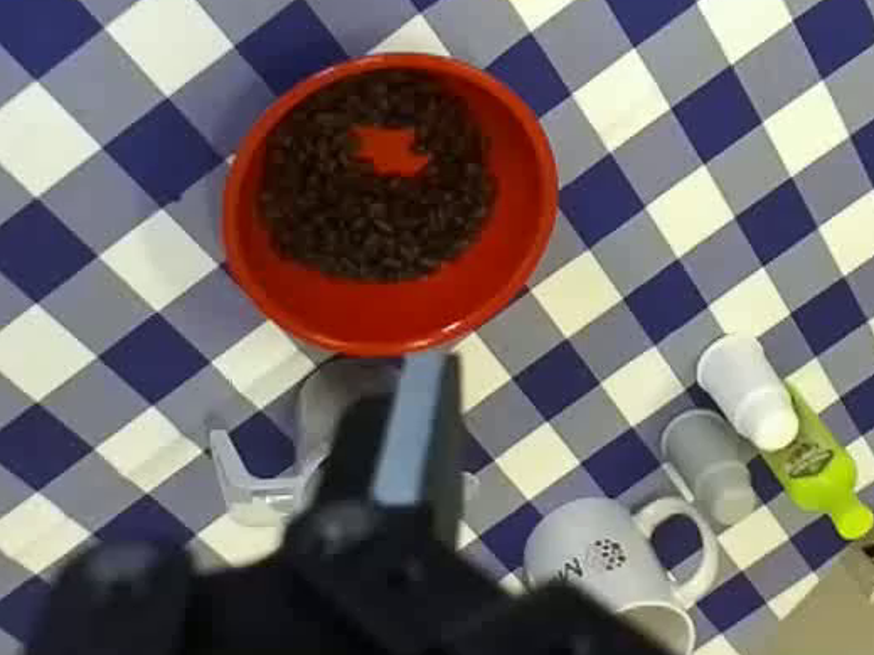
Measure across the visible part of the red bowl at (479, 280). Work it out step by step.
Real span ≈ 16.3 cm
Opposite edges: (223, 206), (556, 206)
Apparent span = 556 − 223 = 333 px
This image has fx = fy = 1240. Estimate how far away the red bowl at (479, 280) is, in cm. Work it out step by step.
Distance from the camera = focal length × real span / apparent span = 1240 × 16.3 / 333 = 60.7 cm
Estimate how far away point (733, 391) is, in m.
0.74
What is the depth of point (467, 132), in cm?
63.3
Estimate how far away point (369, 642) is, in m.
0.10
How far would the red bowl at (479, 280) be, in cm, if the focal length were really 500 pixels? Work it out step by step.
Distance from the camera = focal length × real span / apparent span = 500 × 16.3 / 333 = 24.5 cm
